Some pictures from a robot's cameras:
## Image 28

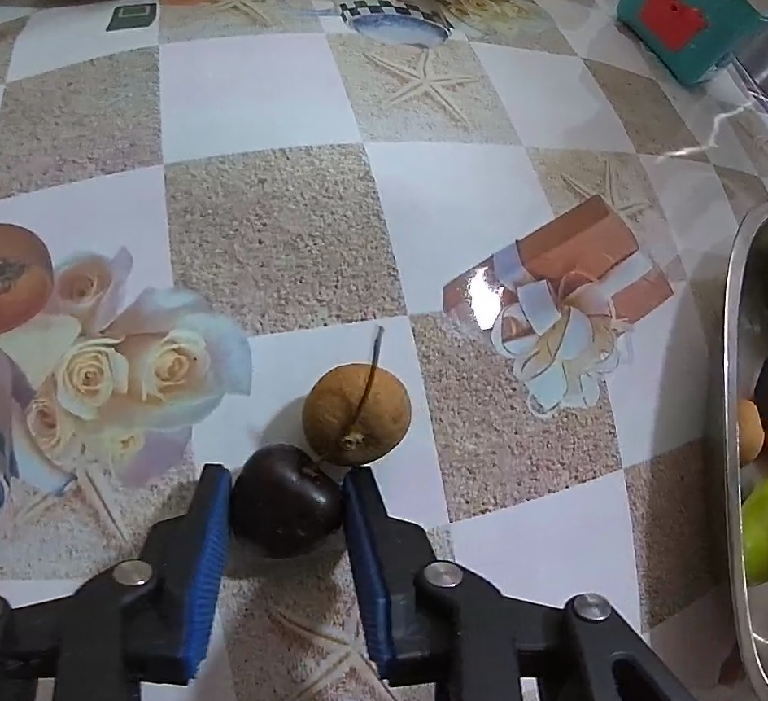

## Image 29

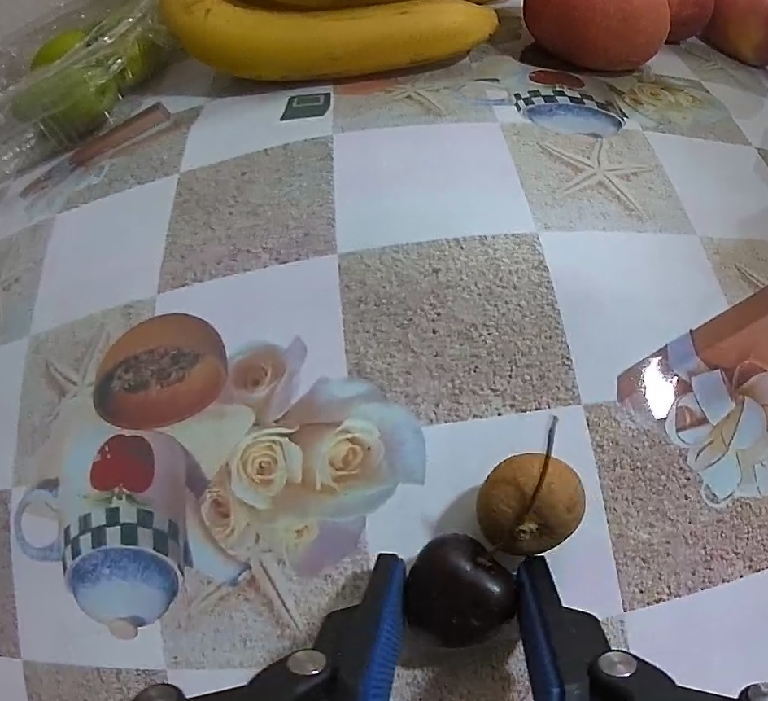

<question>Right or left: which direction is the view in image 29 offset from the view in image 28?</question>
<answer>left</answer>
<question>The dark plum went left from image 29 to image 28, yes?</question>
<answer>yes</answer>
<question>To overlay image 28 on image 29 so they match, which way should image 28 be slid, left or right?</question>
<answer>right</answer>
